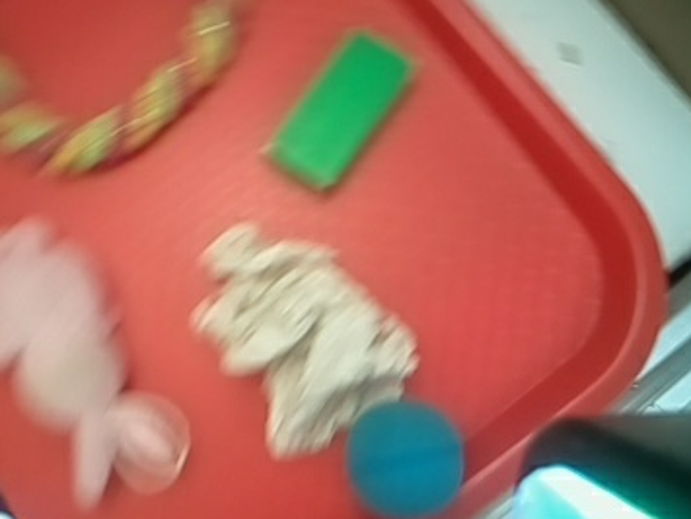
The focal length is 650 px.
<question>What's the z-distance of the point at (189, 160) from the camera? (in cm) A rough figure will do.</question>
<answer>~25 cm.</answer>
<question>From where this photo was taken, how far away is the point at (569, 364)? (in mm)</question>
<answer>~254 mm.</answer>
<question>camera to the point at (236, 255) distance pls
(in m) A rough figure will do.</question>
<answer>~0.23 m.</answer>
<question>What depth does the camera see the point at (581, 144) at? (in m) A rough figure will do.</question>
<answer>~0.25 m.</answer>
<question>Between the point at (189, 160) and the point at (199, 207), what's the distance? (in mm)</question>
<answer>~20 mm.</answer>
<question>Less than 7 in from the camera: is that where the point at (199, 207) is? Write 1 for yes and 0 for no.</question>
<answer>0</answer>
